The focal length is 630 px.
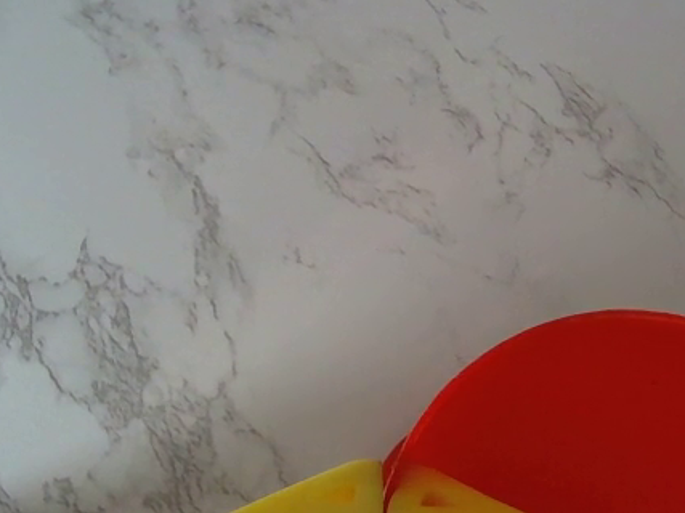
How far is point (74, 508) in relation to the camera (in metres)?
0.256

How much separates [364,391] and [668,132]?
0.187 m

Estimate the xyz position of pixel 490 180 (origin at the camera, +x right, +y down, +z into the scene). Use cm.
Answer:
(6.8, -3.5, 28.8)

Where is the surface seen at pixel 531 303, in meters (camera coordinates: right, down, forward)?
(0.082, 0.020, 0.269)

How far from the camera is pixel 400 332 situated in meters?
0.269

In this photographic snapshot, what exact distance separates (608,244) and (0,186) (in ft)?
0.922

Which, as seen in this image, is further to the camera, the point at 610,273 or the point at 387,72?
the point at 387,72

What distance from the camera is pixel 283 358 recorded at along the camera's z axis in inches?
10.58

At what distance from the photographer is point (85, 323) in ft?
0.917

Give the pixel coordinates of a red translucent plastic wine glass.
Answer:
(669,481)

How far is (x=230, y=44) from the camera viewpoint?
320 millimetres

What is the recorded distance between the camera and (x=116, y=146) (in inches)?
12.05

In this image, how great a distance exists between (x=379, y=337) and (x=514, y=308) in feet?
0.195

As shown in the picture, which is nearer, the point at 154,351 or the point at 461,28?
the point at 154,351

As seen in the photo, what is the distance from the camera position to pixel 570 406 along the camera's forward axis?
0.092 meters

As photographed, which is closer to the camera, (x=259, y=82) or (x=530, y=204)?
(x=530, y=204)

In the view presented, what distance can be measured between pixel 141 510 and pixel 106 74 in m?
0.205

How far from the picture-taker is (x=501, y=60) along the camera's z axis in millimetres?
307
